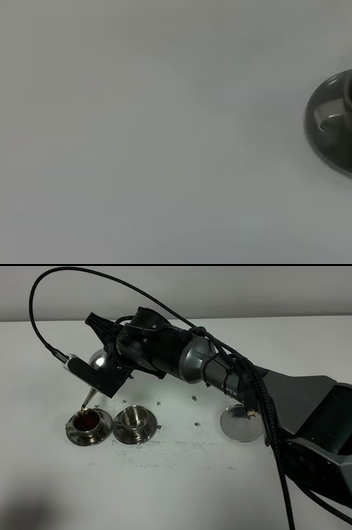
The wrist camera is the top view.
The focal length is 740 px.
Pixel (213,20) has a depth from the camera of 53.2cm.
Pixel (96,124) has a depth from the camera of 47.3cm.
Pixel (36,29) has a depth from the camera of 53.1cm.
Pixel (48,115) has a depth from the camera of 47.9cm.
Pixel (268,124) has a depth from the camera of 46.7cm.
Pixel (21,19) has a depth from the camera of 53.9cm.
